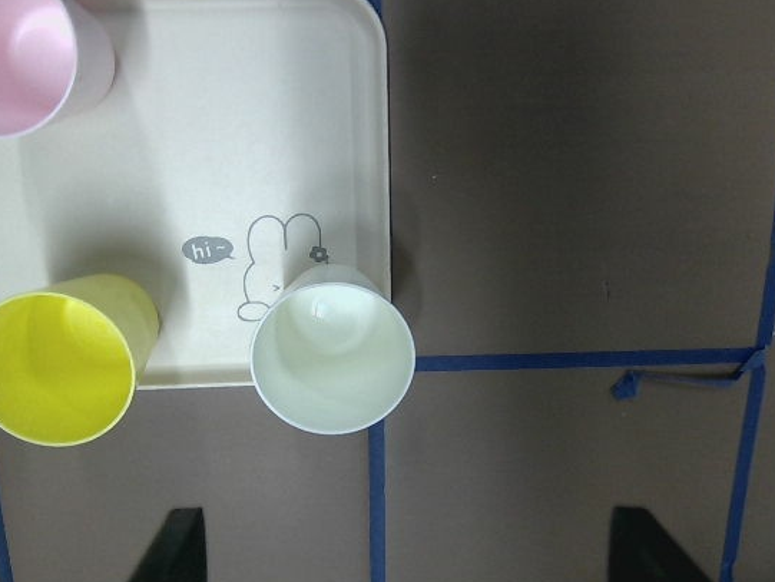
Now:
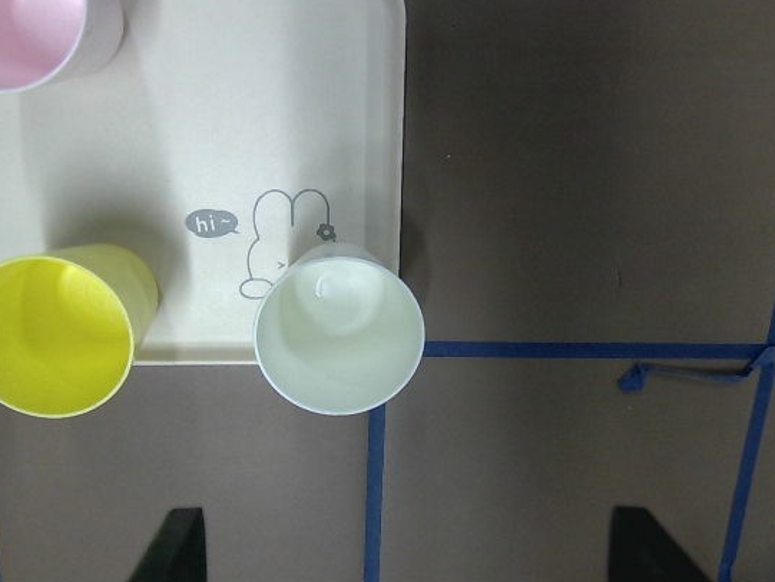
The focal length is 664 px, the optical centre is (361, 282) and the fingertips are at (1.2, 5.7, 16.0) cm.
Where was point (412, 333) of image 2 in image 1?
[403, 352]
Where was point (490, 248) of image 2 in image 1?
[479, 264]
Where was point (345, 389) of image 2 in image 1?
[342, 408]
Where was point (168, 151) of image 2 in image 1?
[162, 182]
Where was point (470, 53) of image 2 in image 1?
[451, 78]
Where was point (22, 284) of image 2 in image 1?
[26, 318]
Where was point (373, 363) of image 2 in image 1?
[367, 382]
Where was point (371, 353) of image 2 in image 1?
[366, 372]
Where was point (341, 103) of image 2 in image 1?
[328, 131]
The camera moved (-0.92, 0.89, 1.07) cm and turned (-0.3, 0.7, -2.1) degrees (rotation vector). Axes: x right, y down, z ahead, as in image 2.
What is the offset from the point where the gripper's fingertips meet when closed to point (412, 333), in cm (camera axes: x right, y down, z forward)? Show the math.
Same point in image 1: (403, 352)
Lens distortion: small
Corrected for the turn = (403, 352) rotated by (0.3, -0.7, 2.1) degrees = (392, 350)
Disparity in x = 392 - 412 = -20 px
Pixels from centre = 392 - 361 = 31 px
Depth = (focal length * move right - pixels from centre * move ahead) / disparity = (664 * (-0.92) - 31 * 1.07) / (-20) = (-610.88 - 33.17) / (-20) = -644.05 / (-20) = 32.2 cm
Right of the camera = (x - centre x) * depth / focal length = (412 - 361) * 32.2 / 664 = 2.5 cm
Down from the camera = (y - centre y) * depth / focal length = (333 - 282) * 32.2 / 664 = 2.5 cm
Offset = (right, down, depth) - fingertips = (2.5, 2.5, 32.2) - (1.2, 5.7, 16.0) = (1.3, -3.2, 16.2) cm
Would closing now pinch that exact spot? no
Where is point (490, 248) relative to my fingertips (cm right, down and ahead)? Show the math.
Same point in image 1: (479, 264)
Lens distortion: small
Corrected for the turn = (479, 264) rotated by (0.3, -0.7, 2.1) degrees = (471, 265)
Disparity in x = 471 - 490 = -19 px
Pixels from centre = 471 - 361 = 110 px
Depth = (focal length * move right - pixels from centre * move ahead) / disparity = (664 * (-0.92) - 110 * 1.07) / (-19) = (-610.88 - 117.7) / (-19) = -728.58 / (-19) = 38.3 cm
Right of the camera = (x - centre x) * depth / focal length = (490 - 361) * 38.3 / 664 = 7.4 cm
Down from the camera = (y - centre y) * depth / focal length = (248 - 282) * 38.3 / 664 = -2.0 cm
Offset = (right, down, depth) - fingertips = (7.4, -2.0, 38.3) - (1.2, 5.7, 16.0) = (6.2, -7.7, 22.3) cm
Would closing now pinch that exact spot? no
